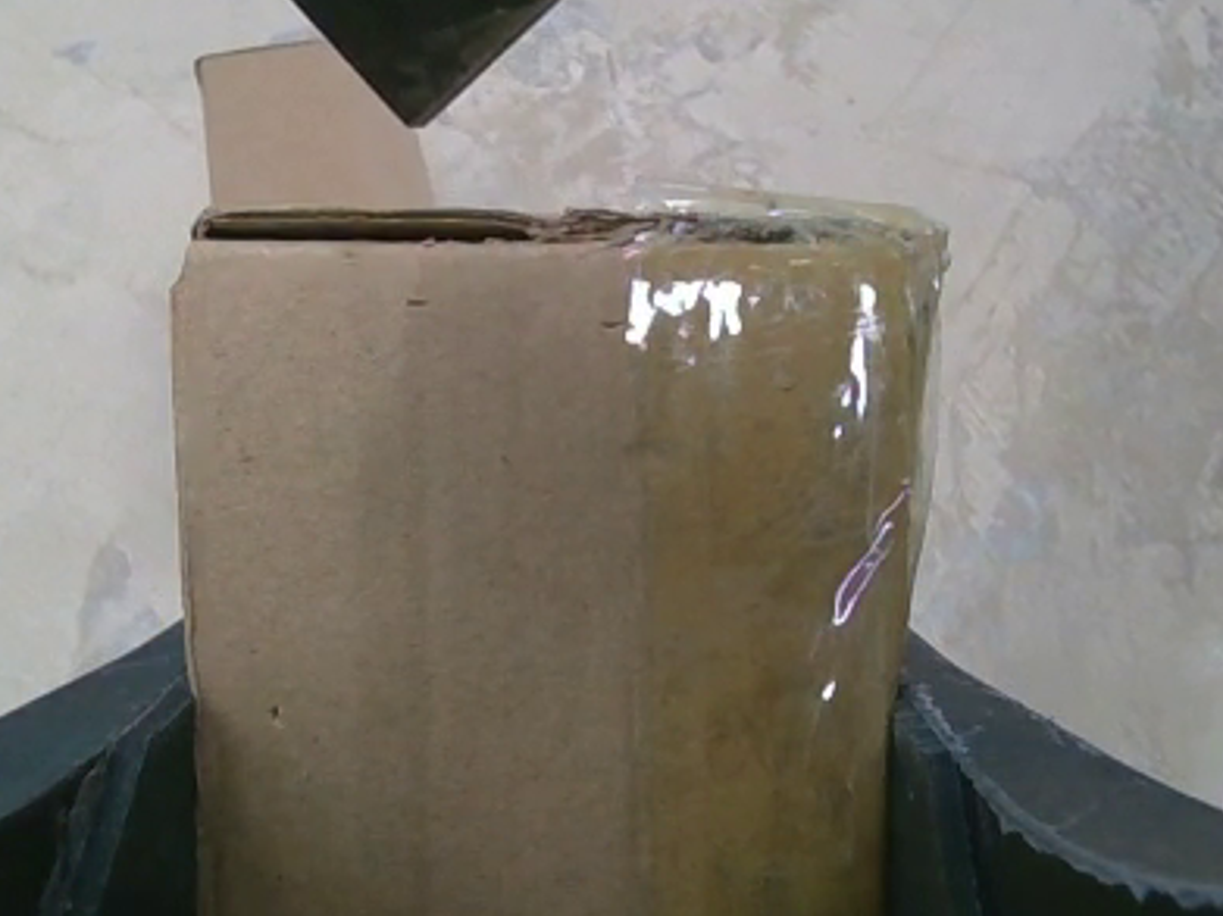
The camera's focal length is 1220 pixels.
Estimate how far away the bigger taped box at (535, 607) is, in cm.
10.4
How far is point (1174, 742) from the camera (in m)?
0.35
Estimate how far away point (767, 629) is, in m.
0.10
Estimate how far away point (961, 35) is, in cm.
56.1
